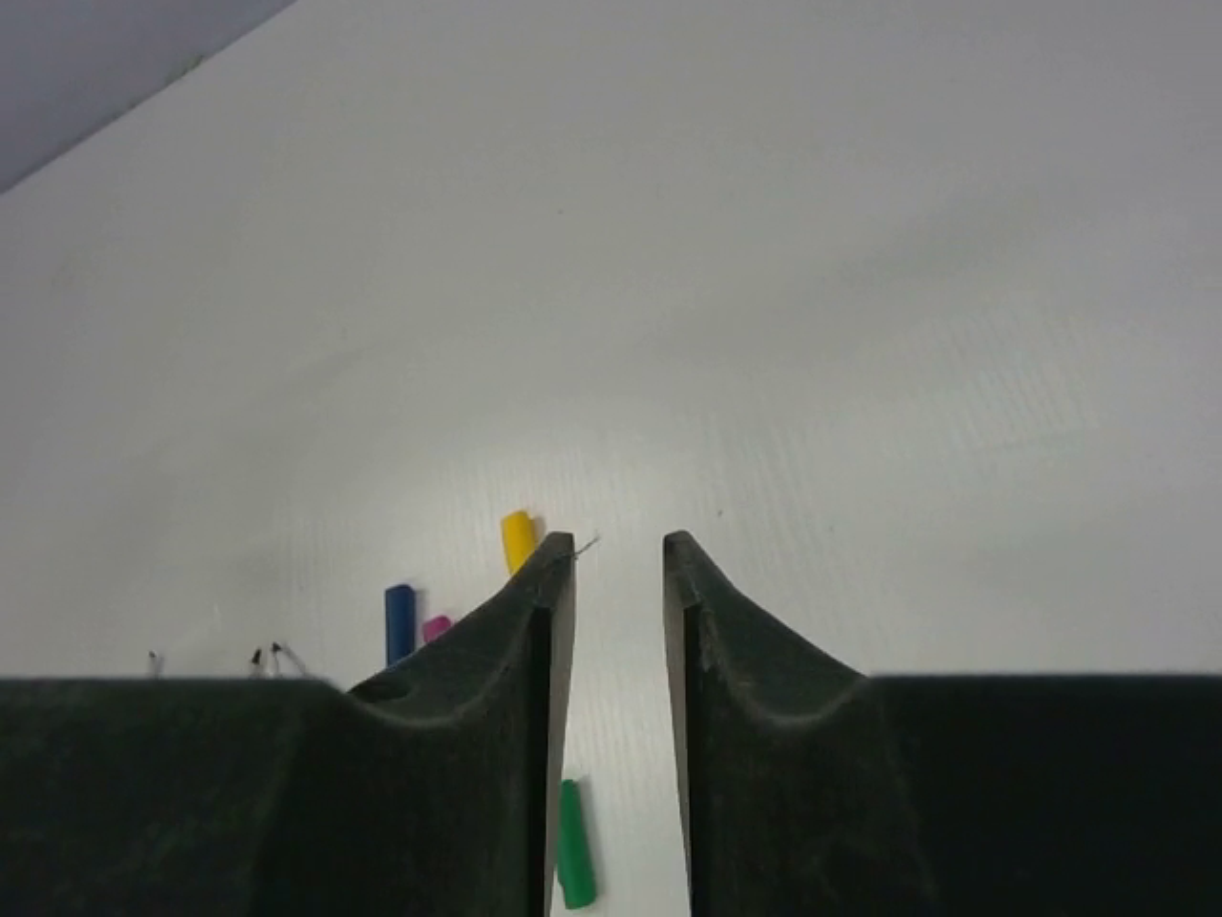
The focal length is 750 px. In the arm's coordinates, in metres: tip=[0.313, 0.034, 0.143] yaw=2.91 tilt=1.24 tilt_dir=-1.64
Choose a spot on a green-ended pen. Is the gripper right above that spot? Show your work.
Green-ended pen: pixel (575, 868)
Going straight down, the gripper lands at: (783, 615)
Error right in the picture: about -0.079 m
Error up in the picture: about -0.084 m
Picture right, in the arm's axes = (cos(yaw), sin(yaw)) = (cos(2.91), sin(2.91)) = (-0.973, 0.230)
Picture up, in the arm's axes = (-sin(yaw), cos(yaw)) = (-0.230, -0.973)
Move = error right * picture right + error up * picture up = -0.079 * (-0.973, 0.230) + (-0.084) * (-0.230, -0.973) = (0.096, 0.064) m
Goal = tip + move = (0.313, 0.034) + (0.096, 0.064) = (0.409, 0.098) m
Length of the move = sqrt(0.096^2 + 0.064^2) = 0.115 m
Lined up (within 0.02 m)? 0.115 >= 0.02, so no
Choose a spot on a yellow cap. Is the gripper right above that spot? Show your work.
Yellow cap: pixel (516, 526)
Going straight down, the gripper lands at: (783, 615)
Error right in the picture: about -0.103 m
Error up in the picture: about 0.039 m
Picture right, in the arm's axes = (cos(yaw), sin(yaw)) = (cos(2.91), sin(2.91)) = (-0.973, 0.230)
Picture up, in the arm's axes = (-sin(yaw), cos(yaw)) = (-0.230, -0.973)
Move = error right * picture right + error up * picture up = -0.103 * (-0.973, 0.230) + 0.039 * (-0.230, -0.973) = (0.091, -0.062) m
Goal = tip + move = (0.313, 0.034) + (0.091, -0.062) = (0.404, -0.028) m
Length of the move = sqrt(0.091^2 + (-0.062)^2) = 0.110 m
Lined up (within 0.02 m)? 0.110 >= 0.02, so no
